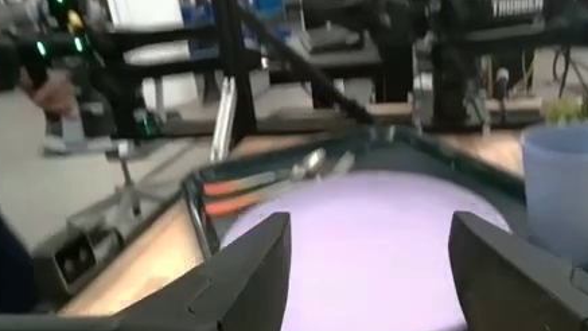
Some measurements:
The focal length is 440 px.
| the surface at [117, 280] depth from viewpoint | 0.435 metres |
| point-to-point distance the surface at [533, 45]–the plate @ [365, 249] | 0.488 metres |
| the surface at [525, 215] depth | 0.440 metres |
